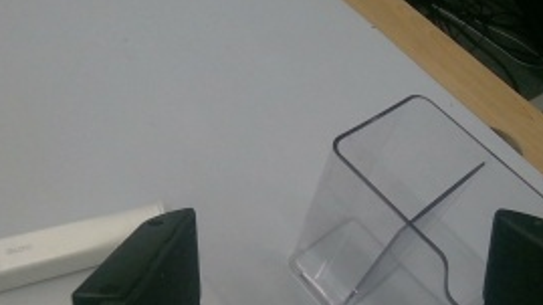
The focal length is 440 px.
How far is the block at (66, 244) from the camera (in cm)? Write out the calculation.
True size ≈ 2.3 cm
Opposite edges: (62, 226), (73, 271)
Size in the image = √((73 − 62)² + (271 − 226)²) = 46 px
Depth = focal length × true size / size in the image = 440 × 2.3 / 46 = 22.0 cm
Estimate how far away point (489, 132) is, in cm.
35.7
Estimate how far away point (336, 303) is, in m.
0.23
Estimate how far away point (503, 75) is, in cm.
161.9
